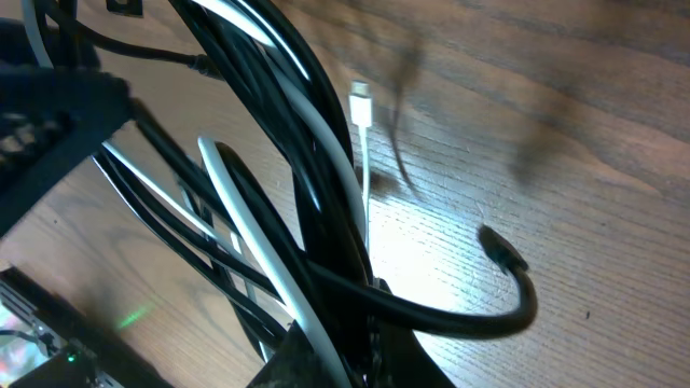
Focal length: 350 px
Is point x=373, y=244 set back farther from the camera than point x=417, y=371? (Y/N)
Y
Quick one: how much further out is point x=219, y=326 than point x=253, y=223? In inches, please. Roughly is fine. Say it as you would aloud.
Ten inches
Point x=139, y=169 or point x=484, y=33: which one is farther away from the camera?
Point x=139, y=169
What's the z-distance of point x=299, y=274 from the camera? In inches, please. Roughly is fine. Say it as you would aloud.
Three inches
